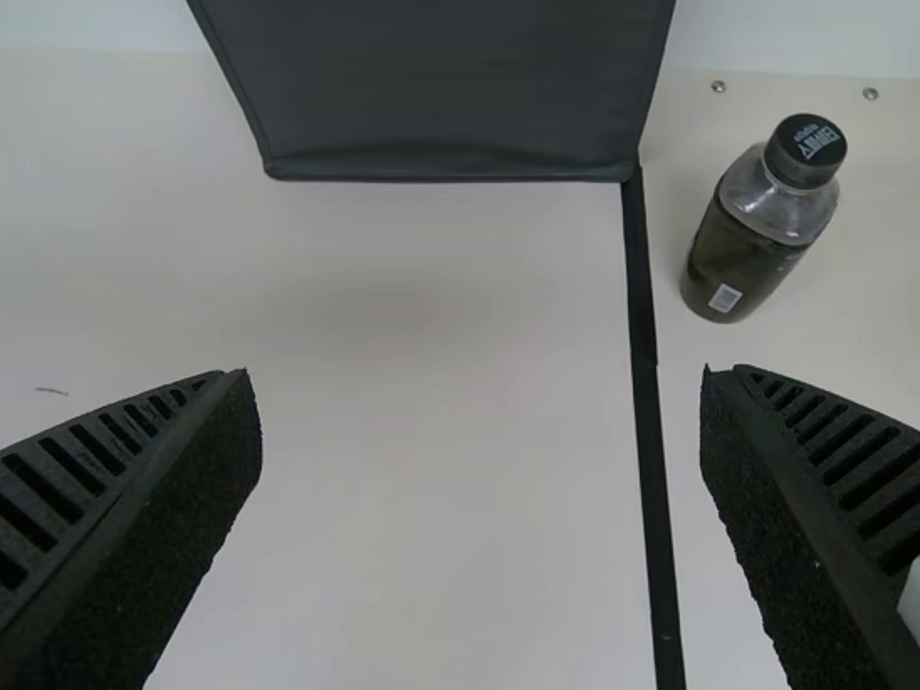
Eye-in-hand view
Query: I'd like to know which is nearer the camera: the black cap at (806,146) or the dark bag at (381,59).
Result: The black cap
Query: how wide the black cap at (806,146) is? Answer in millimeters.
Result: 38 mm
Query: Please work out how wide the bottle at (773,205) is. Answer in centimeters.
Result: 6.4 cm
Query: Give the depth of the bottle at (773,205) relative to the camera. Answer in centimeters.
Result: 37.2 cm
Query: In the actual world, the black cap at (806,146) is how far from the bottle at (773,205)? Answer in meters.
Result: 0.036 m
